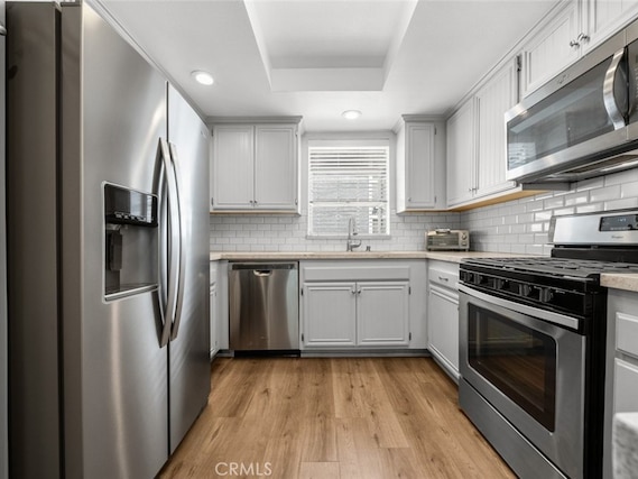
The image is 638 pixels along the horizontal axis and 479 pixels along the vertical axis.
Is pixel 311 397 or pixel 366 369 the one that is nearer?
pixel 311 397

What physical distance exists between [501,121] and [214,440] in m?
2.59

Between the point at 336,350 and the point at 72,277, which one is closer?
the point at 72,277

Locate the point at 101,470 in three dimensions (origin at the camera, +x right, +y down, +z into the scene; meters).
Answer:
(-0.69, 0.73, 1.15)

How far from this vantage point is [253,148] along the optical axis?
136 inches

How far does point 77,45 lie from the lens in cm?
105

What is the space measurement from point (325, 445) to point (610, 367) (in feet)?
4.15

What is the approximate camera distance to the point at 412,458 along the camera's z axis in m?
1.66

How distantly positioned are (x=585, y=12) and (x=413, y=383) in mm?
2309

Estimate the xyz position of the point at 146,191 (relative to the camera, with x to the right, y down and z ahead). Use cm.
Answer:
(-66, -18, 137)

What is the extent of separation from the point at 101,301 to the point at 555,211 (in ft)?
7.98

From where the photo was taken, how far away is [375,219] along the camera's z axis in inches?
151

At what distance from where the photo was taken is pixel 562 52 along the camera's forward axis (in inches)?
69.3

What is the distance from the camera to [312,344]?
304cm

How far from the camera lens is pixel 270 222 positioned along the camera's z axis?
3.74 metres

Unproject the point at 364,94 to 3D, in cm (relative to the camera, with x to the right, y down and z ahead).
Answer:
(37, -117, 286)

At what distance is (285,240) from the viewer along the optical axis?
3766 mm

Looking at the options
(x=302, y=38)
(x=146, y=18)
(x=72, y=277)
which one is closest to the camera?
(x=72, y=277)

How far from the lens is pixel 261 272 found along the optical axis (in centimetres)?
305

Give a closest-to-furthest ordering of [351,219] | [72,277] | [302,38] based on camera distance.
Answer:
1. [72,277]
2. [302,38]
3. [351,219]

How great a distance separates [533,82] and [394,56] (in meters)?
0.86

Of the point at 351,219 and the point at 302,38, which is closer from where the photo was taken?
the point at 302,38

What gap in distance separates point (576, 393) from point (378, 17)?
2.26m
